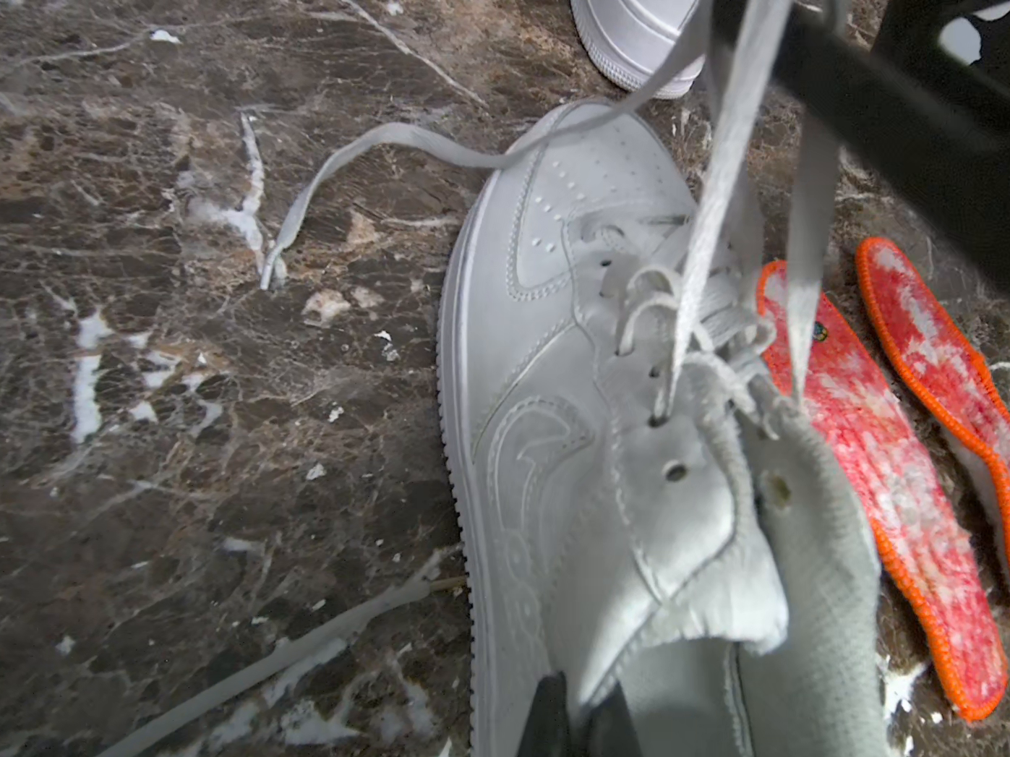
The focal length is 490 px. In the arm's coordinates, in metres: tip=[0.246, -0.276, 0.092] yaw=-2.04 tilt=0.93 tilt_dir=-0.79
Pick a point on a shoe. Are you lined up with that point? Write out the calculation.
Shoe: at (630, 31)
Going straight down, the gripper lands at: (475, 672)
Offset right in the image ~ 0.053 m
Offset up in the image ~ 0.287 m
Image right, in the arm's axes = (cos(yaw), sin(yaw)) = (cos(-2.04), sin(-2.04)) = (-0.452, -0.892)
Image up, in the arm's axes = (-sin(yaw), cos(yaw)) = (0.892, -0.452)
Move = offset right * image right + offset up * image up = 0.053 * (-0.452, -0.892) + 0.287 * (0.892, -0.452) = (0.232, -0.177) m
Target = tip + move = (0.246, -0.276) + (0.232, -0.177) = (0.478, -0.453) m
Distance to move = sqrt(0.232**2 + (-0.177)**2) = 0.292 m
Lined up (within 0.02 m)? 0.292 >= 0.02, so no
